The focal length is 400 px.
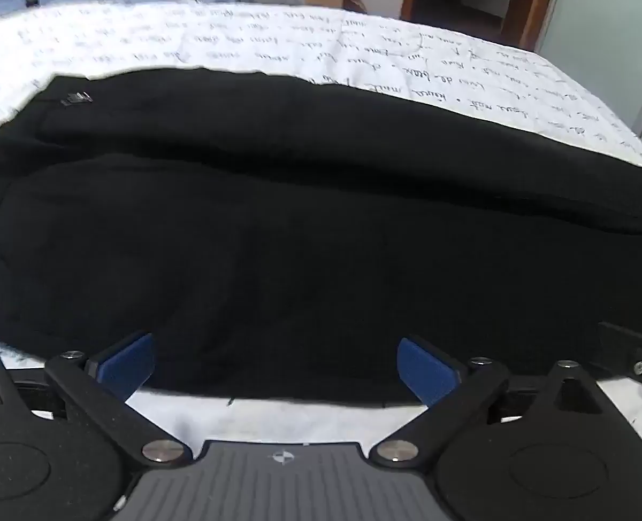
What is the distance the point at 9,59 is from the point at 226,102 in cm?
39.9

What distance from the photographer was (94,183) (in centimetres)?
25.2

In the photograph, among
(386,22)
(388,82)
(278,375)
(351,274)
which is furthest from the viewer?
(386,22)

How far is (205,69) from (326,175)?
0.695 feet

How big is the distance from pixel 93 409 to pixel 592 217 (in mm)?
407

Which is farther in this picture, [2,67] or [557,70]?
[557,70]

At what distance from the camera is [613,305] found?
0.256m

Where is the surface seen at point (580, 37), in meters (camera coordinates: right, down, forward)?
(0.896, -0.722, 0.970)

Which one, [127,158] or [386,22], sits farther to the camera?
[386,22]

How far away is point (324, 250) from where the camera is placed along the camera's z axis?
0.248 meters

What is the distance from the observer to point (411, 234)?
0.269 m

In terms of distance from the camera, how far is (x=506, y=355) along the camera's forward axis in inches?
8.50

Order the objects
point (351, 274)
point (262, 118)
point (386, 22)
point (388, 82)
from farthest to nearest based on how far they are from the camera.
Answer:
point (386, 22) → point (388, 82) → point (262, 118) → point (351, 274)

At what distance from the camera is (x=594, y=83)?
926 mm

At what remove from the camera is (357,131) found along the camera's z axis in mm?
322

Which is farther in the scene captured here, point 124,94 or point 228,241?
point 124,94

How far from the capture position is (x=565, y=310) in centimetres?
24.4

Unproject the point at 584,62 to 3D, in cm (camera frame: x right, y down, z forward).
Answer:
(87.4, -61.6, 96.3)

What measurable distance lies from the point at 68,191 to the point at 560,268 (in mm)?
373

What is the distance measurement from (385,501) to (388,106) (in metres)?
0.369

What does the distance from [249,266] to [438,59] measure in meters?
0.478

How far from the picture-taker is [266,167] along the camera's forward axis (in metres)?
0.293

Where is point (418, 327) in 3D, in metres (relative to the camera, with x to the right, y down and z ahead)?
(0.056, 0.038, 0.221)
